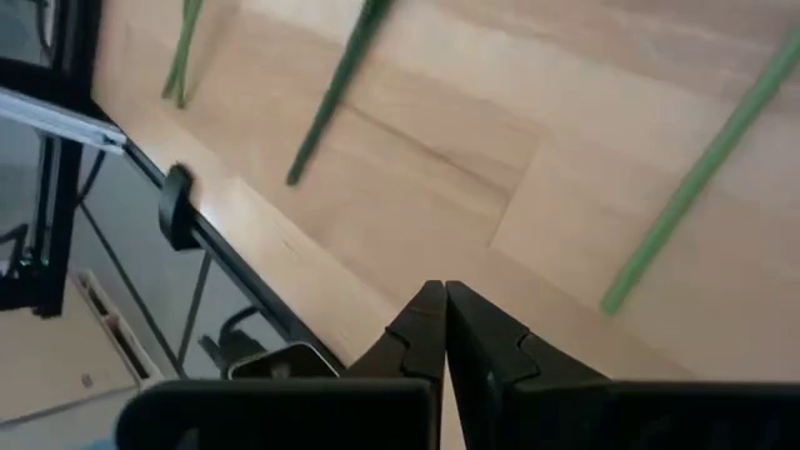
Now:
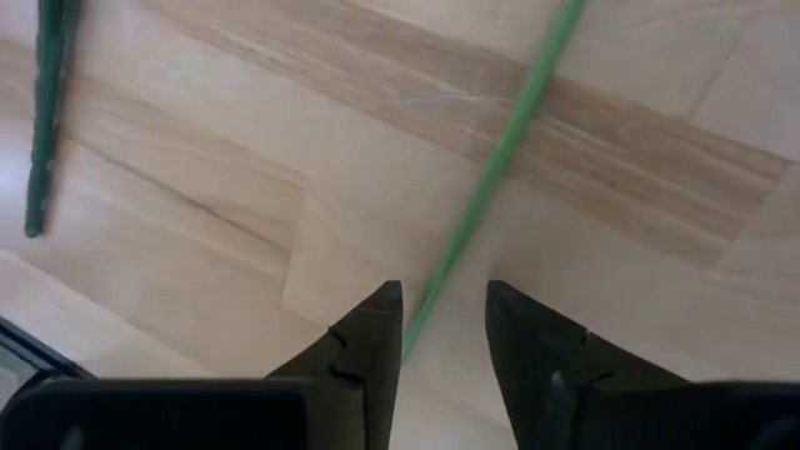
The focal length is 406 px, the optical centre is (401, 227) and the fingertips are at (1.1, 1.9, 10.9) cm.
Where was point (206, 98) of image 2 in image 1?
[470, 66]
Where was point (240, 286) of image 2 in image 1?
[455, 228]
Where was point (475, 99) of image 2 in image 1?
[739, 43]
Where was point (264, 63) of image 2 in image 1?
[528, 35]
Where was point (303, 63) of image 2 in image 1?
[565, 32]
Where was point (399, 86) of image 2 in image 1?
[658, 41]
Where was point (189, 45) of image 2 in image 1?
[465, 29]
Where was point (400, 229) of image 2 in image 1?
[632, 170]
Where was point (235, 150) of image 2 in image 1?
[484, 107]
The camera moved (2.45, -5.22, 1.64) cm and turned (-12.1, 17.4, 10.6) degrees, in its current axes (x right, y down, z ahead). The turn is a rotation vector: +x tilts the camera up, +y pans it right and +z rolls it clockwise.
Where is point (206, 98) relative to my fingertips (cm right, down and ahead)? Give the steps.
Same point in image 1: (470, 66)
Lens distortion: small
With the camera's turn undone = (470, 66) rotated by (12.1, -17.4, -10.6) degrees = (303, -45)
Disparity in y = -45 - 98 = -143 px
Pixels from centre = -45 - 227 = -272 px
Depth = (focal length * move down - pixels from centre * move ahead) / disparity = (406 * (-5.22) - (-272) * 1.64) / (-143) = (-2119.32 - (-446.08)) / (-143) = -1673.24 / (-143) = 11.7 cm
Right of the camera = (x - centre x) * depth / focal length = (206 - 401) * 11.7 / 406 = -5.6 cm
Down from the camera = (y - centre y) * depth / focal length = (98 - 227) * 11.7 / 406 = -3.7 cm
Offset = (right, down, depth) - fingertips = (-5.6, -3.7, 11.7) - (1.1, 1.9, 10.9) = (-6.7, -5.6, 0.8) cm
Would the fingertips close on that exact spot? no
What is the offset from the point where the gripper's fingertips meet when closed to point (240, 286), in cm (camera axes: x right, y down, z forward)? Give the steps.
Same point in image 1: (455, 228)
Lens distortion: small
With the camera's turn undone = (455, 228) rotated by (12.1, -17.4, -10.6) degrees = (322, 142)
Disparity in y = 142 - 286 = -144 px
Pixels from centre = 142 - 227 = -85 px
Depth = (focal length * move down - pixels from centre * move ahead) / disparity = (406 * (-5.22) - (-85) * 1.64) / (-144) = (-2119.32 - (-139.4)) / (-144) = -1979.92 / (-144) = 13.7 cm
Right of the camera = (x - centre x) * depth / focal length = (240 - 401) * 13.7 / 406 = -5.4 cm
Down from the camera = (y - centre y) * depth / focal length = (286 - 227) * 13.7 / 406 = 2.0 cm
Offset = (right, down, depth) - fingertips = (-5.4, 2.0, 13.7) - (1.1, 1.9, 10.9) = (-6.5, 0.1, 2.8) cm
Would the fingertips close on that exact spot? no
